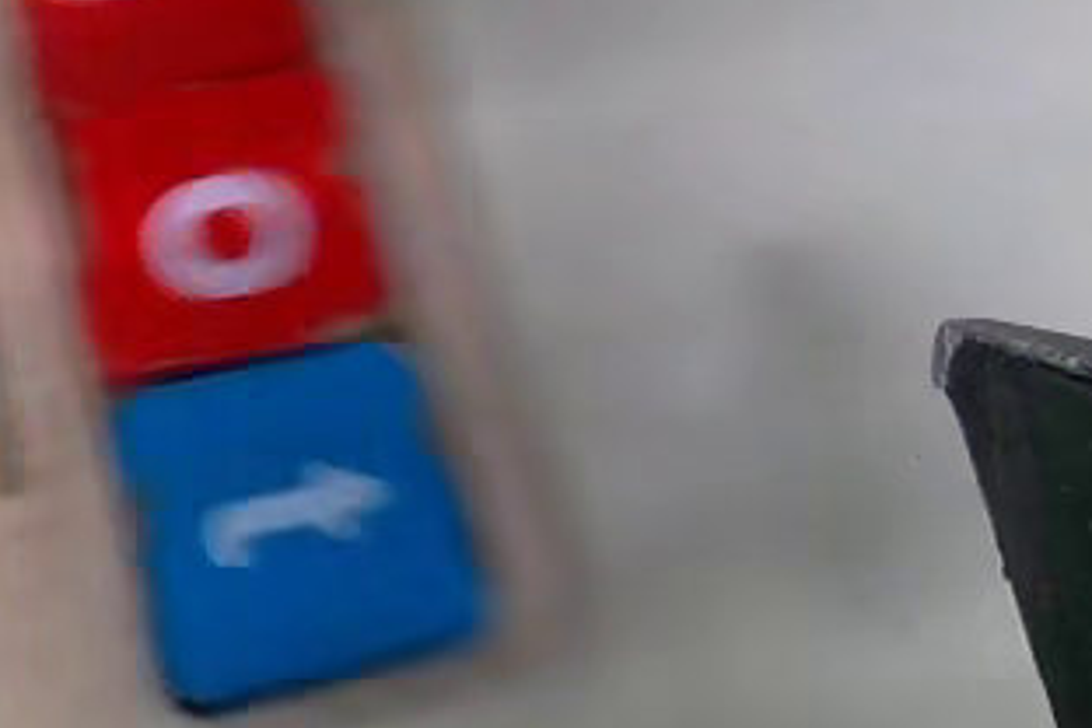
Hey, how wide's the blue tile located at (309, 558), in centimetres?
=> 3.5 cm
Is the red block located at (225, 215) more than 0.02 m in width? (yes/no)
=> yes
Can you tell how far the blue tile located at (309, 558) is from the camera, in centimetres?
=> 14.9 cm
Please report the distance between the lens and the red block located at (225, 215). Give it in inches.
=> 6.3 in
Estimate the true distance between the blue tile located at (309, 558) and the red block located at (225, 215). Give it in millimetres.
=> 40 mm
